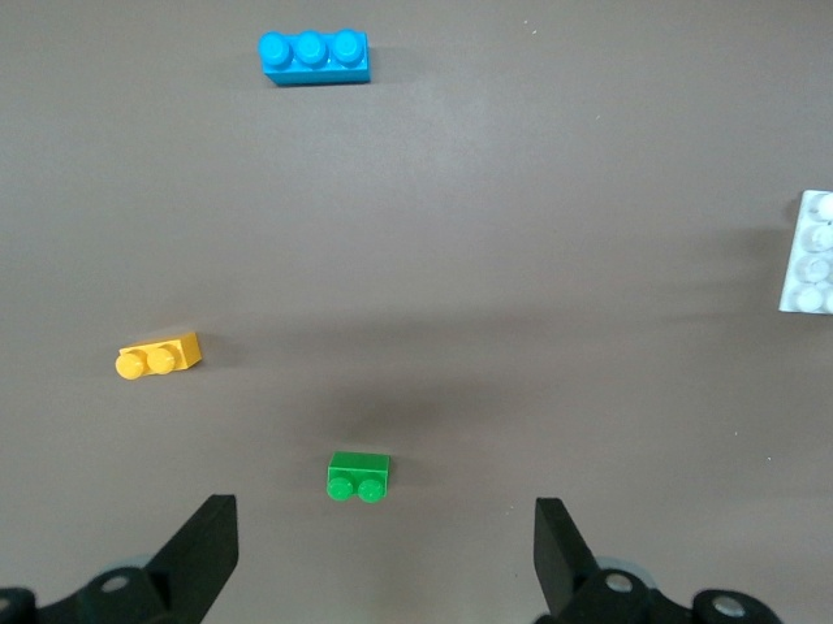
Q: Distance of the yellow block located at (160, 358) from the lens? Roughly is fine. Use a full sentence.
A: By my estimate, the yellow block located at (160, 358) is 19 inches from the camera.
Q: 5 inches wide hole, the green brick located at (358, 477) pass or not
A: Yes.
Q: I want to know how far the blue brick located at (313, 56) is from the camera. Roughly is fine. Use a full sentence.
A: Looking through the camera, the blue brick located at (313, 56) is about 17 inches away.
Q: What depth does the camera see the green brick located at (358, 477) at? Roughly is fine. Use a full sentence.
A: The green brick located at (358, 477) appears at a camera distance of 21 inches.
